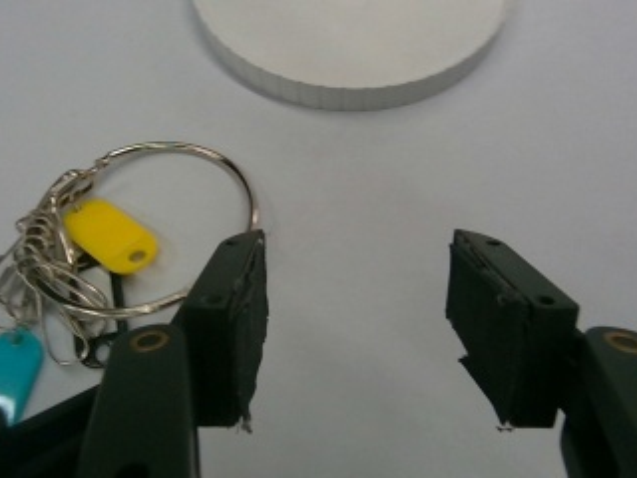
What's the distance to the surface at (265, 82) from the camera position (cm)?
Answer:
Approximately 21 centimeters
What's the distance to the surface at (512, 267) from the camera position (cm)?
Answer:
Approximately 8 centimeters
What's the distance to the surface at (526, 287) from the camera position (cm)?
Answer:
Approximately 7 centimeters
What's the distance to the surface at (536, 232) from the camera position (cm)?
Answer:
Approximately 19 centimeters
What's the distance to the surface at (568, 323) from the camera position (cm)?
Answer:
Approximately 7 centimeters
What's the distance to the surface at (257, 224) from the camera position (cm)?
Answer:
Approximately 19 centimeters
So is the surface at (345, 245) further from the camera than 8 centimeters, would you say?
Answer:
Yes
What's the distance between the surface at (345, 245) and the surface at (512, 267) (cm)?
Answer:
Approximately 11 centimeters
